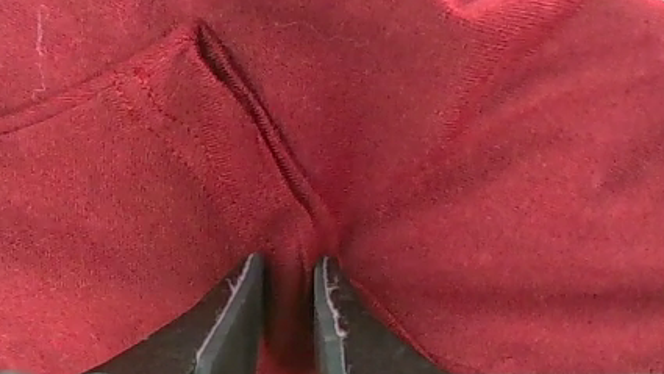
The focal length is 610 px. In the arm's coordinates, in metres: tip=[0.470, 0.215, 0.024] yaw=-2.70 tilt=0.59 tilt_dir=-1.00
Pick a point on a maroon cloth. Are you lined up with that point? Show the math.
Maroon cloth: pixel (116, 69)
Where the gripper would land: (287, 271)
Error right in the picture ≈ -0.037 m
Error up in the picture ≈ 0.047 m
Picture right, in the arm's axes = (cos(yaw), sin(yaw)) = (cos(-2.70), sin(-2.70)) = (-0.904, -0.427)
Picture up, in the arm's axes = (-sin(yaw), cos(yaw)) = (0.427, -0.904)
Move = error right × picture right + error up × picture up = -0.037 × (-0.904, -0.427) + 0.047 × (0.427, -0.904) = (0.054, -0.027) m
Goal = tip + move = (0.470, 0.215) + (0.054, -0.027) = (0.524, 0.188) m
Length of the move = √(0.054² + (-0.027)²) = 0.060 m
Lined up (within 0.02 m)? 0.060 ≥ 0.02, so no
